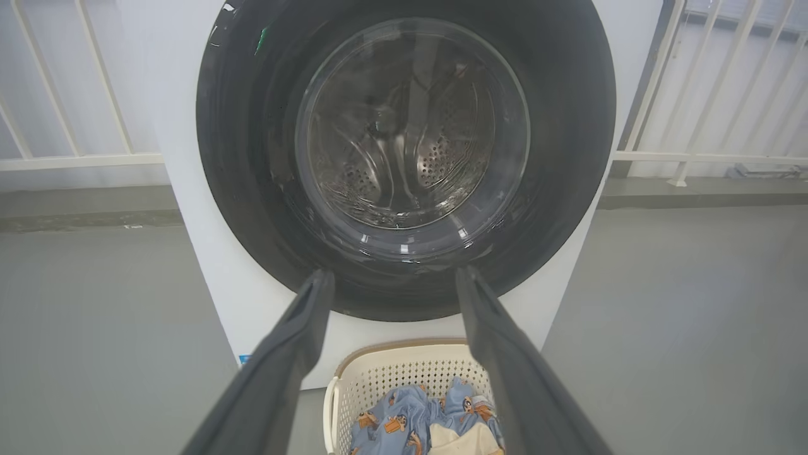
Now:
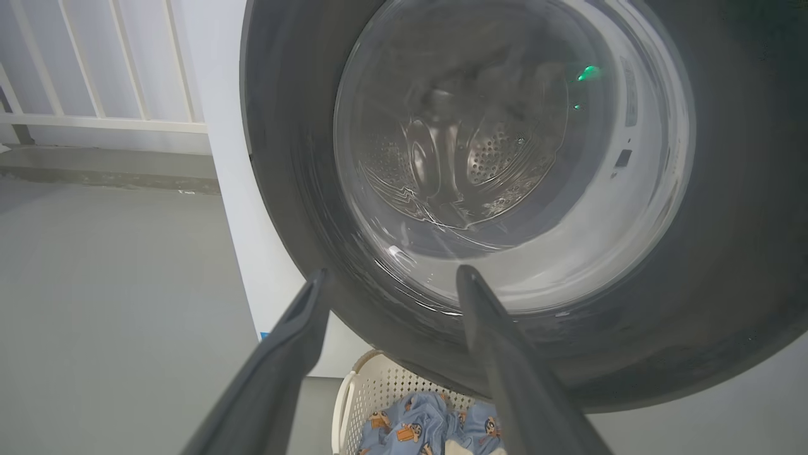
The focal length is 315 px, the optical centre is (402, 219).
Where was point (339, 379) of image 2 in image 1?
[323, 388]
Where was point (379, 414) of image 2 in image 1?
[365, 414]
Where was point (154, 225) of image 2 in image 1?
[103, 266]
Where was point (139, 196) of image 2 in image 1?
[80, 237]
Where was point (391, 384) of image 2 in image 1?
[373, 384]
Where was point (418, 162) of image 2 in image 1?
[372, 171]
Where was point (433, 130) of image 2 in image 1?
[380, 141]
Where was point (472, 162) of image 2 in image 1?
[421, 166]
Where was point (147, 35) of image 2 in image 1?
[73, 68]
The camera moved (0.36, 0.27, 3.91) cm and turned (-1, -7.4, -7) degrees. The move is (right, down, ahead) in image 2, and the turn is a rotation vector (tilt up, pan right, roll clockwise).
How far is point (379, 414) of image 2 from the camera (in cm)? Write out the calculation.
Same point in image 1: (365, 414)
Lens distortion: small
With the camera's turn undone = (365, 414) rotated by (1, 7.4, 7) degrees = (383, 401)
Shift in y = 401 - 414 = -13 px
Pixels from centre = 401 - 219 = 182 px
Depth = (focal length × move down - pixels from centre × move ahead) / shift = (315 × 0.27 - 182 × 3.91) / (-13) = (85.05 - 711.62) / (-13) = -626.57 / (-13) = 48.2 cm
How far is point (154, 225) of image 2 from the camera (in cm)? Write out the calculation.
Same point in image 1: (103, 266)
Lens distortion: too large to triangulate
Depth ≈ 97.7 cm
